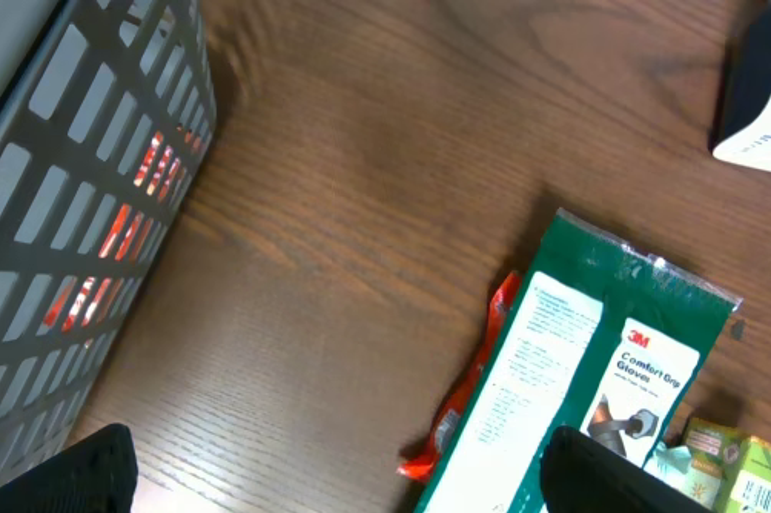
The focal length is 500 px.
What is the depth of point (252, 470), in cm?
36.1
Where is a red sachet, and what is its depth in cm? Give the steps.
Location: (415, 469)
Opposite edges: (411, 478), (520, 280)
Span in pixels = √((520 - 411)² + (478 - 280)²) = 226 px
Real span ≈ 16.2 cm
Depth = focal length × real span / span in pixels = 500 × 16.2 / 226 = 35.8 cm
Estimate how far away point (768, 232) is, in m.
0.389
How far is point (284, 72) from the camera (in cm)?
37.9
